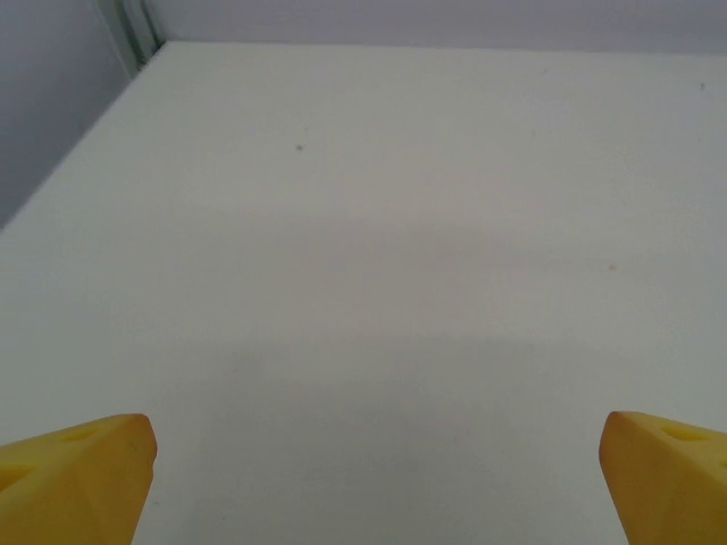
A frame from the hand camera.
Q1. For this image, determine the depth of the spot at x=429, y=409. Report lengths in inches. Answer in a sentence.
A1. The camera is separated from the spot at x=429, y=409 by 6.9 in.

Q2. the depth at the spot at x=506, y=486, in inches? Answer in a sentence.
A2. In this image, the depth of the spot at x=506, y=486 is roughly 6.2 in.

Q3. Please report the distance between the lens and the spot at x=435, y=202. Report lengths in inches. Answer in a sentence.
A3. The camera is separated from the spot at x=435, y=202 by 9.6 in.

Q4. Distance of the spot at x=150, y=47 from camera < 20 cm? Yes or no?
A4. No.

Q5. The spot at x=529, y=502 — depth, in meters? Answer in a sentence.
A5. Relative to the camera, the spot at x=529, y=502 sits at a depth of 0.154 m.

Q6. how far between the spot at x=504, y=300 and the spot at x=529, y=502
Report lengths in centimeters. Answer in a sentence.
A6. Going straight from the spot at x=504, y=300 to the spot at x=529, y=502 covers 8.6 cm.

